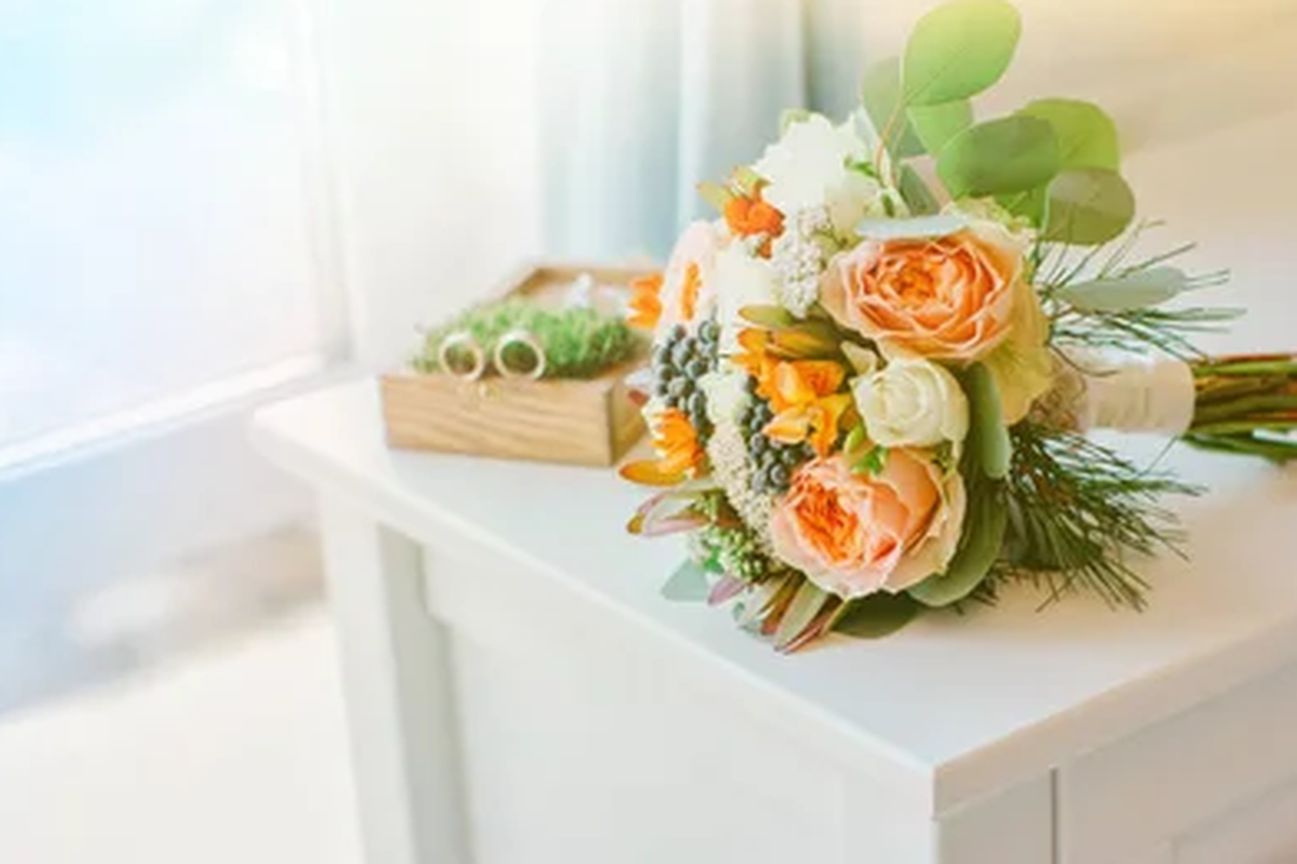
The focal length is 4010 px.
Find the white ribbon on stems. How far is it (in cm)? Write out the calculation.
Location: (1129, 392)
Edges: (1060, 379), (1196, 405)
Apparent size = √((1196 - 1060)² + (405 - 379)²) = 138 px
Physical size ≈ 5.8 cm
Distance = focal length · physical size / apparent size = 4010 · 5.8 / 138 = 168.5 cm
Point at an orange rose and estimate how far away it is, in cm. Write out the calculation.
Location: (931, 292)
Edges: (822, 299), (1027, 286)
Apparent size = √((1027 - 822)² + (299 - 286)²) = 205 px
Physical size ≈ 7.8 cm
Distance = focal length · physical size / apparent size = 4010 · 7.8 / 205 = 152.6 cm
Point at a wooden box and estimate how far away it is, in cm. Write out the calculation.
Location: (521, 398)
Edges: (388, 438), (636, 359)
Apparent size = √((636 - 388)² + (438 - 359)²) = 260 px
Physical size ≈ 11.4 cm
Distance = focal length · physical size / apparent size = 4010 · 11.4 / 260 = 175.8 cm
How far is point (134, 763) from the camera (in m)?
2.117
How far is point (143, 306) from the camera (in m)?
2.057
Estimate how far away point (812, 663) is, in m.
1.581
